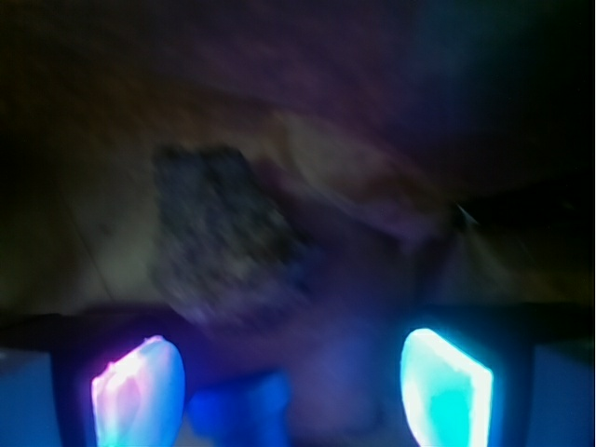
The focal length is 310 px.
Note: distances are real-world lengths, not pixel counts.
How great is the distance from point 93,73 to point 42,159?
0.027 meters

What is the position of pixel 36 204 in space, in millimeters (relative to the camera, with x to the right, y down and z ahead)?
(-64, -6, 76)

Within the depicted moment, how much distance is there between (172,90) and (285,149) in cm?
3.4

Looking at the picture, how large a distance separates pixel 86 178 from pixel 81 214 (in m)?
0.011

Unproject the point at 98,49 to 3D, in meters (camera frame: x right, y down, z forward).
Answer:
(-0.046, -0.044, 0.072)

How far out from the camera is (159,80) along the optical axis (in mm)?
79

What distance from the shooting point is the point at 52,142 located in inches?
3.09

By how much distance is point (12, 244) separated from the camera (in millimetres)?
73

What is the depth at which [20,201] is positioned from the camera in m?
0.075

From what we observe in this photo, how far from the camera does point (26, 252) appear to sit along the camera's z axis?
72mm

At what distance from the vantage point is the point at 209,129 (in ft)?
0.282

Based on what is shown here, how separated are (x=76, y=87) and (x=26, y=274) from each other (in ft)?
0.161

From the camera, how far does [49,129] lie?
0.077m

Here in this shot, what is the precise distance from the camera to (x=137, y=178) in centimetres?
8.3

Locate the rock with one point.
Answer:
[224, 234]
